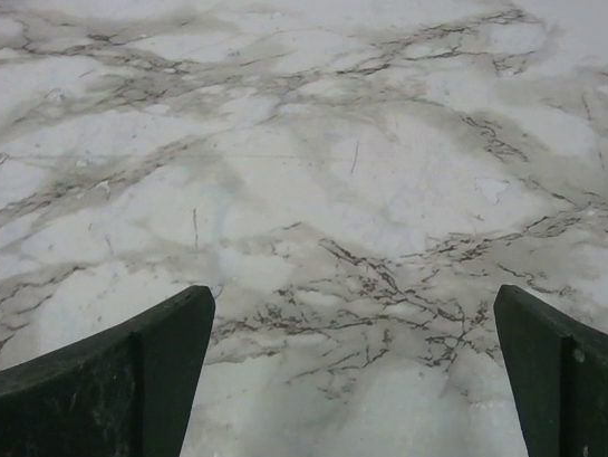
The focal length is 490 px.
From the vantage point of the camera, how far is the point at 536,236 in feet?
0.689

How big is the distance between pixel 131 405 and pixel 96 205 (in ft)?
0.526

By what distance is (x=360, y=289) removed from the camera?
0.207 meters

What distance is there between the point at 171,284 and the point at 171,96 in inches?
4.42

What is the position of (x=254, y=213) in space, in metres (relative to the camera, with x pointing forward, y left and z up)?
(0.232, 0.022, 0.007)

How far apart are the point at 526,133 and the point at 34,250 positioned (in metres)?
0.243

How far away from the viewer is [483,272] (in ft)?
0.670

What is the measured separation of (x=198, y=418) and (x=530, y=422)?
4.93 inches

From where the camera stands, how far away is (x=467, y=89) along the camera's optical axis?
258 mm

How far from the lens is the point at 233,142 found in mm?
255

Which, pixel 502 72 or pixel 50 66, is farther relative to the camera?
pixel 50 66

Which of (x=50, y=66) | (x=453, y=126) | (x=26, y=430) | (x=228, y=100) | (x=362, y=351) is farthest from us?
(x=50, y=66)

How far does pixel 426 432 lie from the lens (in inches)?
6.91

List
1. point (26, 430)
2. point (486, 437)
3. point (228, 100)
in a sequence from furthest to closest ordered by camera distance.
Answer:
1. point (228, 100)
2. point (486, 437)
3. point (26, 430)

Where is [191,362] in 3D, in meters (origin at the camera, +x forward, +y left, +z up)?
(0.136, 0.030, -0.036)

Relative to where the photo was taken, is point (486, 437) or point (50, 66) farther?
point (50, 66)

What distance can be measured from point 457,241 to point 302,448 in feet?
0.356

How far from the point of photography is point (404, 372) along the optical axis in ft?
0.615

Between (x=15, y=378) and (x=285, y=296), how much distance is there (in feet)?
0.424

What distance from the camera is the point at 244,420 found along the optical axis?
18.6cm

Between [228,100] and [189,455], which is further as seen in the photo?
[228,100]

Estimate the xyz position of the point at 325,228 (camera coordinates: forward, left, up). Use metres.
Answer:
(0.224, -0.010, 0.000)

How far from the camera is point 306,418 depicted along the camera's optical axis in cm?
18.4
